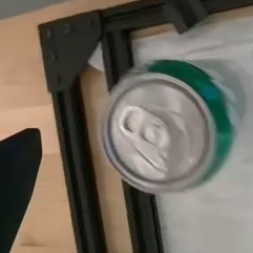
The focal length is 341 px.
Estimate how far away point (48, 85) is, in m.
0.284
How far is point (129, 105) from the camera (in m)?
0.149
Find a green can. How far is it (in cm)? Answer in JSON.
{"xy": [167, 128], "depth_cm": 14.0}
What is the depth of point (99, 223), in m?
0.291
